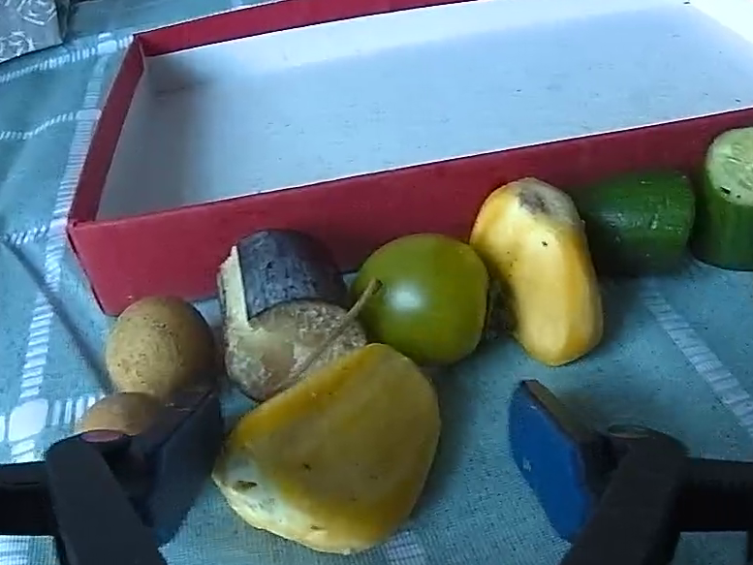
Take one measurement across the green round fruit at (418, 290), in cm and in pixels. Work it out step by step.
True span ≈ 3.3 cm
Edge pixels: (363, 263), (485, 324)
Span in pixels = √((485 − 363)² + (324 − 263)²) = 136 px
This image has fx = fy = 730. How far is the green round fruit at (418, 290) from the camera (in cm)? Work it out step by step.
Depth = focal length × true span / span in pixels = 730 × 3.3 / 136 = 17.7 cm
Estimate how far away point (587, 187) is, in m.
0.202
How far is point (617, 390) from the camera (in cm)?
17.1
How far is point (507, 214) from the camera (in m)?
0.177
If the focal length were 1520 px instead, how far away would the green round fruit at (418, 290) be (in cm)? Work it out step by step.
Depth = focal length × true span / span in pixels = 1520 × 3.3 / 136 = 36.9 cm
